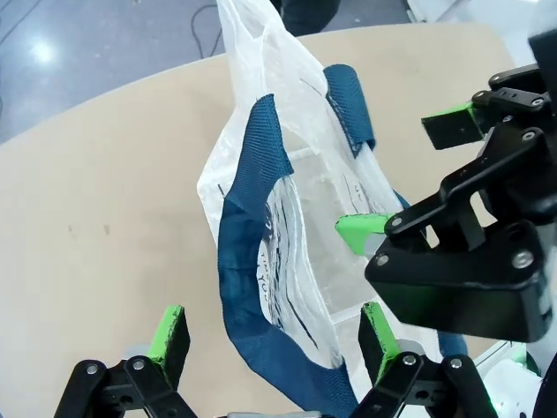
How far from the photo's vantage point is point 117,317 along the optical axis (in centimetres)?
37.4

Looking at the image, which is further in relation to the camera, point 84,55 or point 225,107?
point 84,55

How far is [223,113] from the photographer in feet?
1.353

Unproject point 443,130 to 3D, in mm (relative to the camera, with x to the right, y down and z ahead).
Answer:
(94, -46, 163)

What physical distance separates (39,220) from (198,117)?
275mm

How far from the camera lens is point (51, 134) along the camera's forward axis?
38.0 cm

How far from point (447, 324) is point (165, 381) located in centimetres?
9.4

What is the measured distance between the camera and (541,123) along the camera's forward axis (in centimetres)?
8.5

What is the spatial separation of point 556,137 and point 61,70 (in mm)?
1603

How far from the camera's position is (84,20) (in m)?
1.134

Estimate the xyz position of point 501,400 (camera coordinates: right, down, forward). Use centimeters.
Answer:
(46.2, 39.1, 45.5)

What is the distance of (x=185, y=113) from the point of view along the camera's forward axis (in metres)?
0.406

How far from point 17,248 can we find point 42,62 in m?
1.281

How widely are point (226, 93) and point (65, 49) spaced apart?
4.239ft

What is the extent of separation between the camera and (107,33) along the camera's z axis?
114.4 cm

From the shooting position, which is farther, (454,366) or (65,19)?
(65,19)

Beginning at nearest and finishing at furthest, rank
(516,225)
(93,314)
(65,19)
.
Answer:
(516,225)
(93,314)
(65,19)

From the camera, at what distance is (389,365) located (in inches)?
3.82

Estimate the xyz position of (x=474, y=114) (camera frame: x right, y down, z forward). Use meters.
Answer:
(0.101, -0.051, 0.139)

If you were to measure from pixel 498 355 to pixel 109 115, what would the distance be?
33.81 inches

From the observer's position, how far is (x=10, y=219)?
361 mm

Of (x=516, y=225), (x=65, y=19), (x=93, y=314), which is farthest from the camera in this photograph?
(x=65, y=19)

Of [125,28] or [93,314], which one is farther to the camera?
[125,28]
